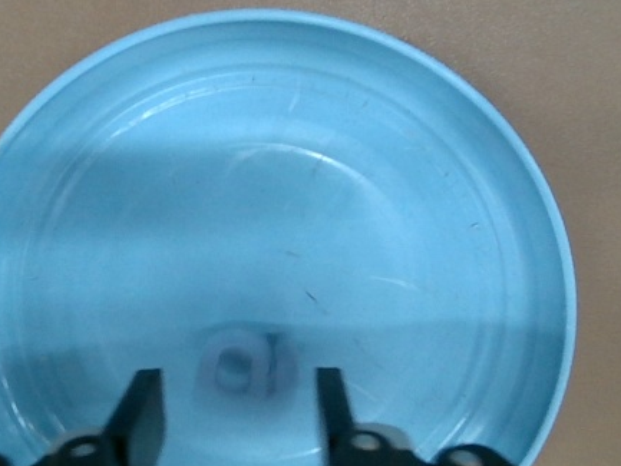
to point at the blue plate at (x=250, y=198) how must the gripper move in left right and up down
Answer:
right by 3 mm and up by 56 mm
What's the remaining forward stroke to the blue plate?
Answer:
31 mm
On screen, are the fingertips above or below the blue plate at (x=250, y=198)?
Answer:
below
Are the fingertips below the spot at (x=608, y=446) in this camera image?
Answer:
no
